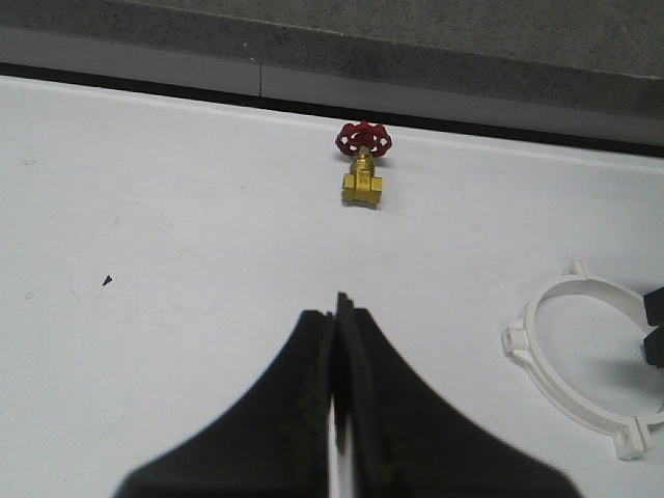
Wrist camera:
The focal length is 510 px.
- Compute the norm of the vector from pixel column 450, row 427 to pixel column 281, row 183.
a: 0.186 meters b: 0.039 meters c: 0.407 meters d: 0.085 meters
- c
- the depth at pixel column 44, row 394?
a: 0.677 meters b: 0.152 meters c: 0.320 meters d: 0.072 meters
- c
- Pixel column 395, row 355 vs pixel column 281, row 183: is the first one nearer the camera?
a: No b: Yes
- b
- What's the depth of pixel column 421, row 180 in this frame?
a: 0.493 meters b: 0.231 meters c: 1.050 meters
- a
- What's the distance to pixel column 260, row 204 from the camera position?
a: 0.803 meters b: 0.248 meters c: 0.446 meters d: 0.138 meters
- c
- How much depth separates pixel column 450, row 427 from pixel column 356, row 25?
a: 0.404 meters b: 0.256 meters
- a
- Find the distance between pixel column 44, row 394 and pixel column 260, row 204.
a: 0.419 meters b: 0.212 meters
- b
